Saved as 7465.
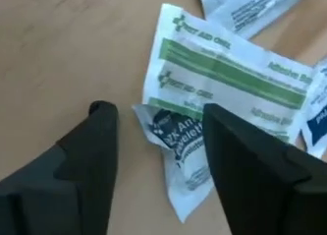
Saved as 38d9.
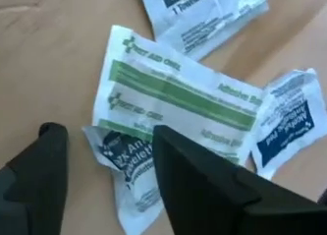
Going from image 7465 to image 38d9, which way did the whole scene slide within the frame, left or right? left
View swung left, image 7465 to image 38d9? no
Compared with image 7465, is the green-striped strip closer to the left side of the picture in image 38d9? yes
